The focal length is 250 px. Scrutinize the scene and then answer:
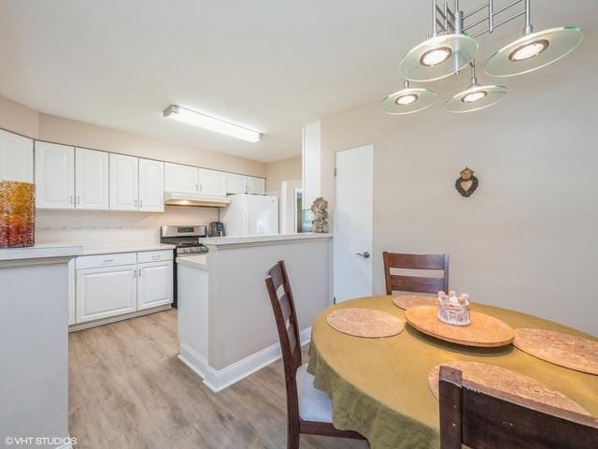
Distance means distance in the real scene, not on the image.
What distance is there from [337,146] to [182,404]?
2689 millimetres

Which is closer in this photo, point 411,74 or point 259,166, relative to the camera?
point 411,74

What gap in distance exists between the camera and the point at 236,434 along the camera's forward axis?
149 centimetres

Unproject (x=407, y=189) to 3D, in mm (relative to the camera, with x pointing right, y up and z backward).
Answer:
(1008, 325, -2318)

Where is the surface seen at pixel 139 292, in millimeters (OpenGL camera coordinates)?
(-2063, -877, -3242)

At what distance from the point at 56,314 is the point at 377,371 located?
1.53 meters

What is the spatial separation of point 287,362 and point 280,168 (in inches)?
166

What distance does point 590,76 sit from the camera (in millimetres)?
1555

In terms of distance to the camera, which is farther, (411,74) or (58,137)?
(58,137)

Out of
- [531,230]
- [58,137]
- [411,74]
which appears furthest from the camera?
[58,137]

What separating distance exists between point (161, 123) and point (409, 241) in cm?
317

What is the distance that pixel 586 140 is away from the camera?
1.56 metres

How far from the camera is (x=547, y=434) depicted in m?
0.36

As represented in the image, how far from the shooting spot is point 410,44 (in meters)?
1.76

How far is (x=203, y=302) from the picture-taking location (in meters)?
2.02

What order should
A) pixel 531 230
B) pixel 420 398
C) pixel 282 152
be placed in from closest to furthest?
pixel 420 398 < pixel 531 230 < pixel 282 152

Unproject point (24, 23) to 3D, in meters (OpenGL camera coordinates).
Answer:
(-1.73, 1.26, -1.58)

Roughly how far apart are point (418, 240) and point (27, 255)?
2566 mm

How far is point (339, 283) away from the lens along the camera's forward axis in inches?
111

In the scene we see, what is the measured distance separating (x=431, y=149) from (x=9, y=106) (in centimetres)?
412

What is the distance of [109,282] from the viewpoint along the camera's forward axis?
119 inches

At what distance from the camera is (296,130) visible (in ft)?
11.0

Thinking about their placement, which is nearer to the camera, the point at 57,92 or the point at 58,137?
the point at 57,92
